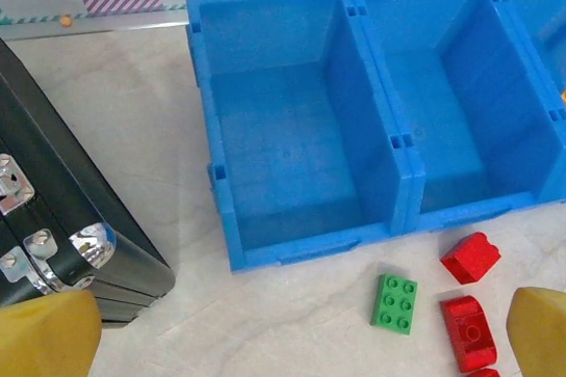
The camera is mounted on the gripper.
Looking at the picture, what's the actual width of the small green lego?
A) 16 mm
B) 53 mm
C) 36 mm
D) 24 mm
C
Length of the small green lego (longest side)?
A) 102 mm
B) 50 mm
B
